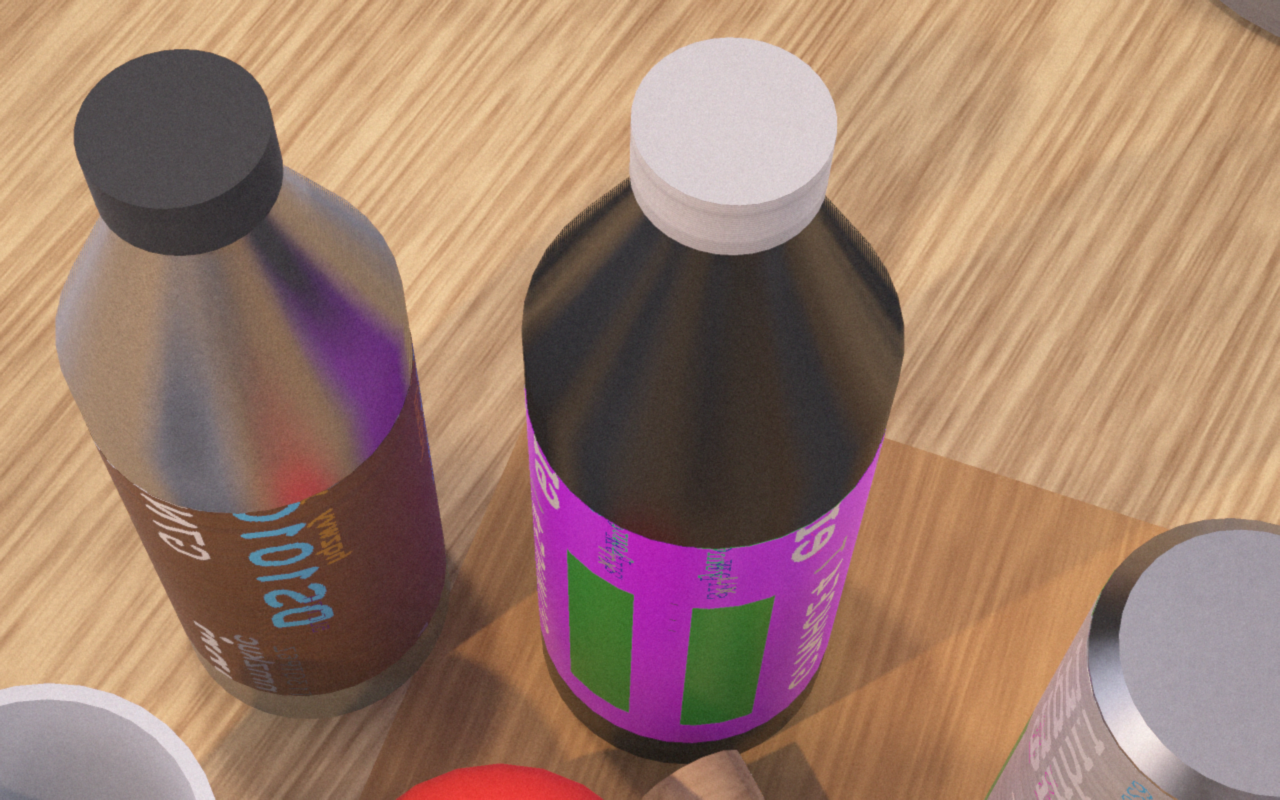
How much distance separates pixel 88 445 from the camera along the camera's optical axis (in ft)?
1.580

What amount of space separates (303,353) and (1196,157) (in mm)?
287

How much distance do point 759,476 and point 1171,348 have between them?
0.210 meters

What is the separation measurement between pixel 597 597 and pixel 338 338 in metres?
0.076

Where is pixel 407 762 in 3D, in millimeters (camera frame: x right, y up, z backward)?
(-52, -81, -445)

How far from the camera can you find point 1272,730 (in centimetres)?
31.2

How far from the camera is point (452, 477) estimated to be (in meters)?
0.479

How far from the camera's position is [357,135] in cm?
52.6

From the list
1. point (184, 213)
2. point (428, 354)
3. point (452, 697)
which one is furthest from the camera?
point (428, 354)

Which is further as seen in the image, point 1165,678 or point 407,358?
point 407,358

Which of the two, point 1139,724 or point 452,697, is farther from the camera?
point 452,697

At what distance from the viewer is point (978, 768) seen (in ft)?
1.466

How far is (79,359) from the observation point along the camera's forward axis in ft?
1.116

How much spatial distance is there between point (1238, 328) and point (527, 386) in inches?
9.16

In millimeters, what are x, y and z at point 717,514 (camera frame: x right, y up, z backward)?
(13, -19, -332)

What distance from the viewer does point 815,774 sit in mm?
446

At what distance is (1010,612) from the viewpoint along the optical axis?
1.526 feet
